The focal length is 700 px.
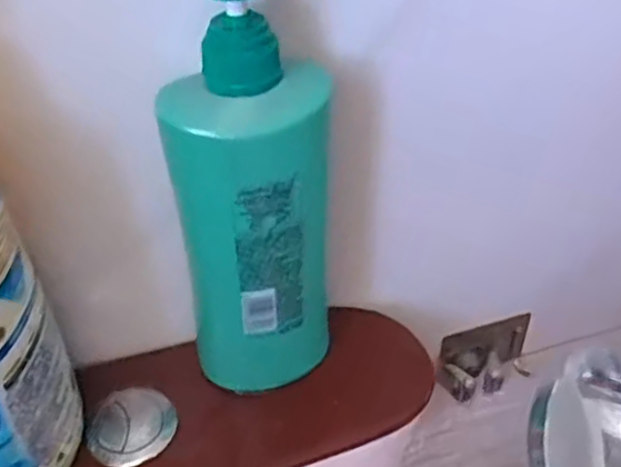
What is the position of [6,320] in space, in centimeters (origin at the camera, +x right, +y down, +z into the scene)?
(-14.2, 4.1, 31.8)

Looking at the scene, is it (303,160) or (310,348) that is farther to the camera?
(310,348)

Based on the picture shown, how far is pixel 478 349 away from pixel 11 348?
39.8cm

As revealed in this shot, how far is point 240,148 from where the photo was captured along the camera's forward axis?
0.327m

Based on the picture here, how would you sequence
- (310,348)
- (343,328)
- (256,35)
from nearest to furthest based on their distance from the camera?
(256,35) < (310,348) < (343,328)

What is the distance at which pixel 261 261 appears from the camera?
0.372 metres

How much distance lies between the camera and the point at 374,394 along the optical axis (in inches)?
18.08

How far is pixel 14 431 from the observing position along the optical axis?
340 mm

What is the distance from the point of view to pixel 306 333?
42.1 cm

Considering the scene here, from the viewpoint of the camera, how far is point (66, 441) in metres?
0.392

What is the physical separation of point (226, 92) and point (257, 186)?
47 millimetres

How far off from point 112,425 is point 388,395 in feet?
0.585

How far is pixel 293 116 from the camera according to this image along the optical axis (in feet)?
1.116

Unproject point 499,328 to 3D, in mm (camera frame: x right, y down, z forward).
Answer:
(160, 81, 598)

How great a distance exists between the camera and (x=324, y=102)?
1.160 ft

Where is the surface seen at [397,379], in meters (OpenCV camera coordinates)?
(0.057, 0.097, 0.459)

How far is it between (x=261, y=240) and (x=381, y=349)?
151mm

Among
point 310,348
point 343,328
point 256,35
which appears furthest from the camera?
point 343,328

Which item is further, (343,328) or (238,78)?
(343,328)

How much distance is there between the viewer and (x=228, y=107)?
1.081 ft

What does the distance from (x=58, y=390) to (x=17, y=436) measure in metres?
0.037

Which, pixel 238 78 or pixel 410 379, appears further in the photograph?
pixel 410 379

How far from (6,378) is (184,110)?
0.501 feet
